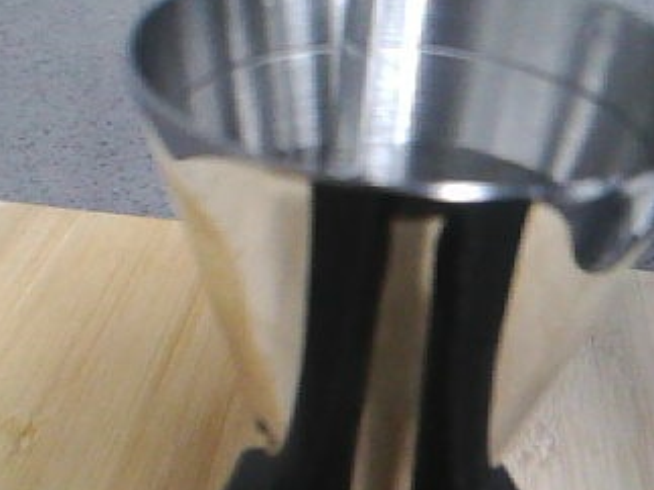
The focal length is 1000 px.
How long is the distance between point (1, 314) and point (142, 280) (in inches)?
1.57

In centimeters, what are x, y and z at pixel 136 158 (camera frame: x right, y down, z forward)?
(-7.5, -3.4, 39.9)

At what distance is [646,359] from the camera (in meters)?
0.273

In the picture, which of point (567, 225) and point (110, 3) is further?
point (110, 3)

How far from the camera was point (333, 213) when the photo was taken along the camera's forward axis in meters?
0.061

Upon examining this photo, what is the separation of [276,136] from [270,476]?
3.3 centimetres

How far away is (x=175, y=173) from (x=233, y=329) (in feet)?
0.046

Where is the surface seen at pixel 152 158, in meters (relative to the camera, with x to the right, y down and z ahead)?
(-0.069, -0.034, 0.400)

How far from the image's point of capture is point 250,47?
93 mm

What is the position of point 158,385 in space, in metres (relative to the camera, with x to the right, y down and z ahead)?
(-0.042, 0.036, 0.255)

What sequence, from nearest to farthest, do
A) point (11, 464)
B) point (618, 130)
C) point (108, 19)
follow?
point (618, 130)
point (11, 464)
point (108, 19)

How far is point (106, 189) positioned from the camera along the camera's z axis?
0.378m

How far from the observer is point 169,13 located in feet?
0.279

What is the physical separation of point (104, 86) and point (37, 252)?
0.172 m

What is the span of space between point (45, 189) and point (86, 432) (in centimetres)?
15.7

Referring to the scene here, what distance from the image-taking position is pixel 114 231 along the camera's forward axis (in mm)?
317

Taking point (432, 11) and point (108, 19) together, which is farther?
point (108, 19)

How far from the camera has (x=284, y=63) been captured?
0.315 feet

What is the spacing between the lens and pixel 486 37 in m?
0.099

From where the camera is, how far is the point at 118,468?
230 mm

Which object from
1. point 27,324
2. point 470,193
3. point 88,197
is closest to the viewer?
point 470,193

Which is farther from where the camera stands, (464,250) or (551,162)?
(551,162)

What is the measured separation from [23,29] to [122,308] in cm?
27.8
